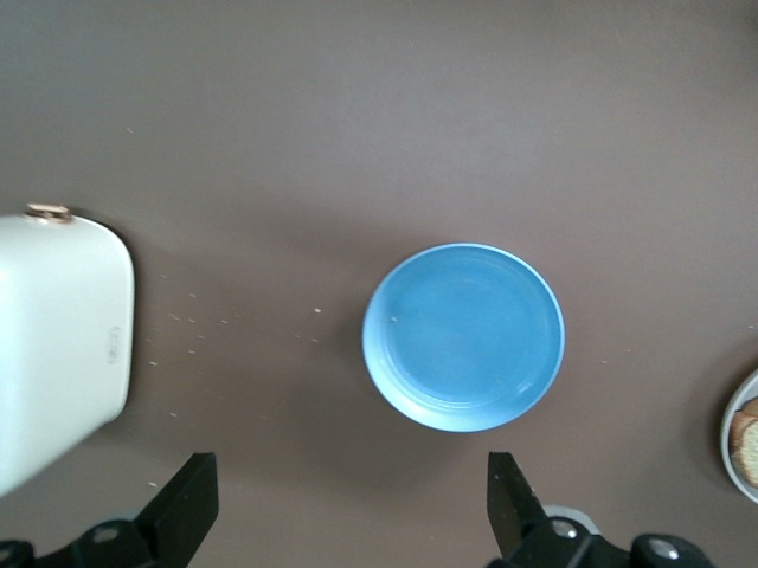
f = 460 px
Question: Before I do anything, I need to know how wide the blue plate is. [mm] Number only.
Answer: 199

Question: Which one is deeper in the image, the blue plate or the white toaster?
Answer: blue plate

